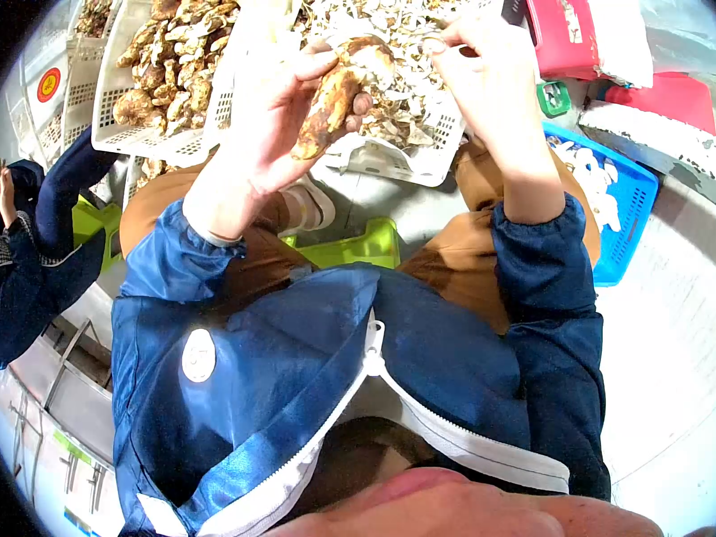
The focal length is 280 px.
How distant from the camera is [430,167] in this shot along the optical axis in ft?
1.285

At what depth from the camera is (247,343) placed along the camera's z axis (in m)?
0.133

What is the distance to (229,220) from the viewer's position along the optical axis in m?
0.211

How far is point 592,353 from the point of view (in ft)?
0.607

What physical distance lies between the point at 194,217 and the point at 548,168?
0.292m

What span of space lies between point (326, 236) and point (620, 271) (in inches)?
40.45

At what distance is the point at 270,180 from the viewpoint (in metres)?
0.206

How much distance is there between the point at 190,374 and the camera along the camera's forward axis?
0.129 meters

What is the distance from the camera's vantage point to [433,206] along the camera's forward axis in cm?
77.5

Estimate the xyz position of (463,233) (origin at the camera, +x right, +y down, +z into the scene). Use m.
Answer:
(0.155, -0.052, 0.382)

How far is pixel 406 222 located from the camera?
821 mm

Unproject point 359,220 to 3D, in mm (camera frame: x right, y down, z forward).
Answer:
(3, -145, 821)

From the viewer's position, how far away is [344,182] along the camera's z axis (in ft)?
2.441

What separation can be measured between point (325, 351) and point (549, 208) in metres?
0.201

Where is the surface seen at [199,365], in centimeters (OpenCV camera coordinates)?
(-9.1, 5.4, 13.0)
